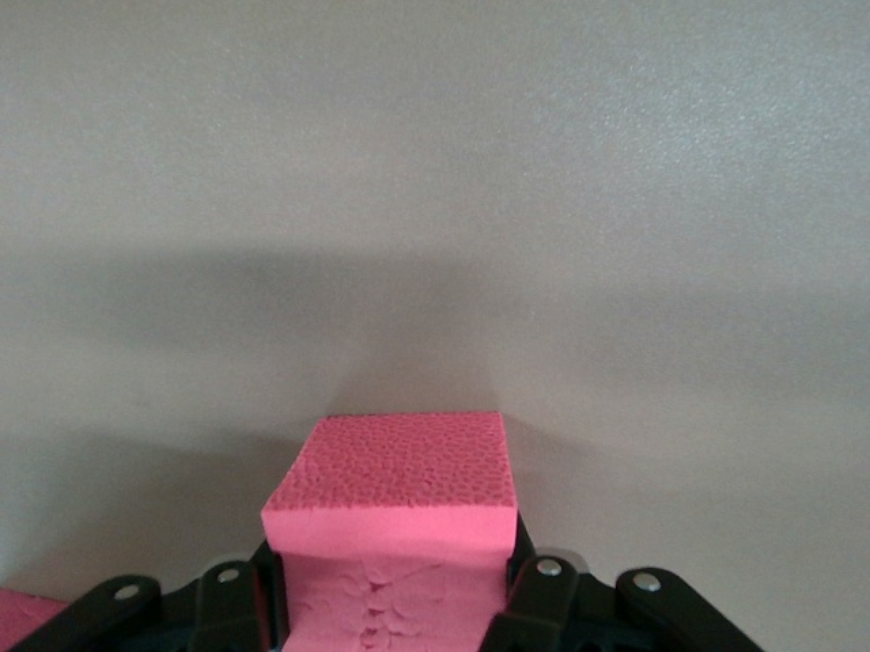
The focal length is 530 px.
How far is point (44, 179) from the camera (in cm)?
16.7
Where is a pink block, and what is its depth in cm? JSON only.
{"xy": [390, 516], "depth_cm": 11.3}
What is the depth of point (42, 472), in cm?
19.2
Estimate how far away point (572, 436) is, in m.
0.17
